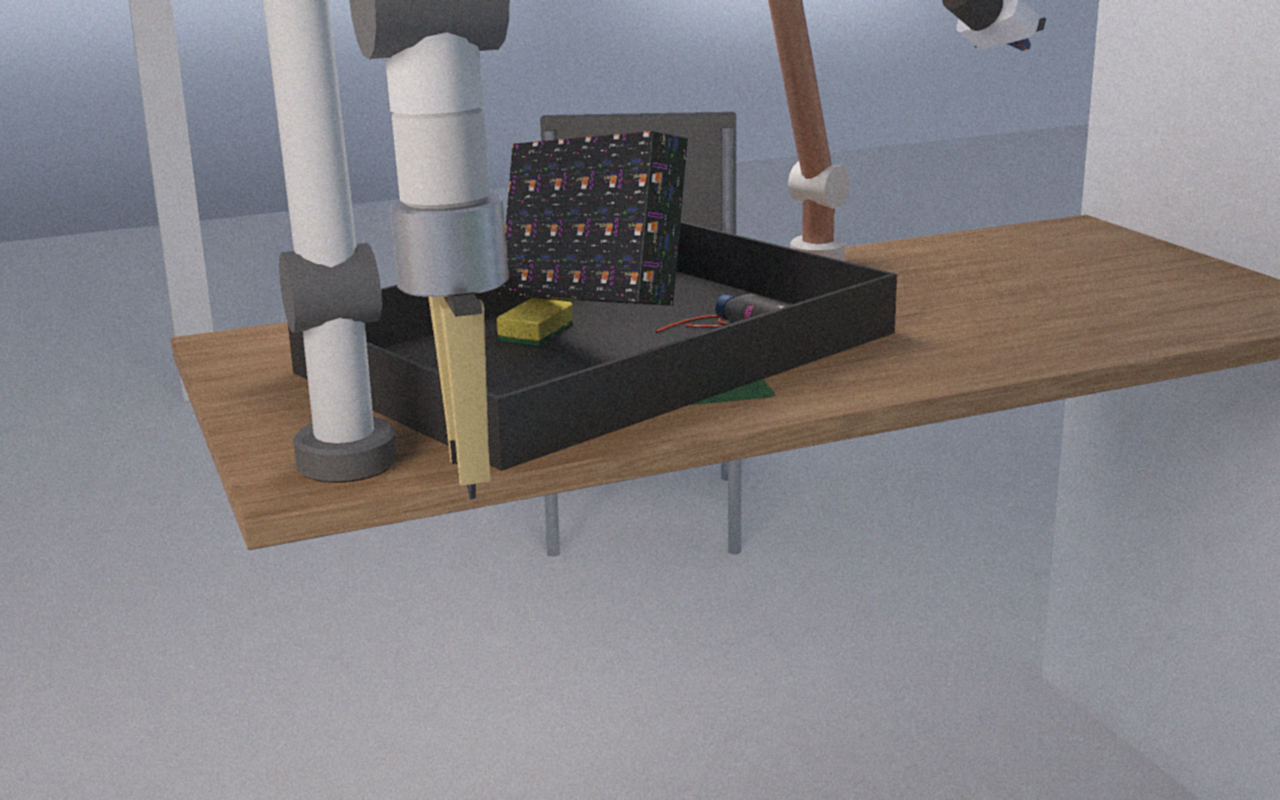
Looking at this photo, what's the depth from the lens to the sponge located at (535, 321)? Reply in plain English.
Looks like 181 cm.
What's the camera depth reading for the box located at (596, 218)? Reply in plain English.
Depth: 173 cm.
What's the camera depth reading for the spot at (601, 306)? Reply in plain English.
It's roughly 196 cm from the lens.
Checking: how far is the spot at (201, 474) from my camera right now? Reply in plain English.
Around 361 cm.
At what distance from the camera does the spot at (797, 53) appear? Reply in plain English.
About 197 cm.
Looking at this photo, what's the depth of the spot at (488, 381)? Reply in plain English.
Estimated at 170 cm.
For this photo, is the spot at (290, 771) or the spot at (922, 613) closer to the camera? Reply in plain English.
I'd say the spot at (290, 771).
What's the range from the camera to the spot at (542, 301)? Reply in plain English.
It's roughly 188 cm from the lens.
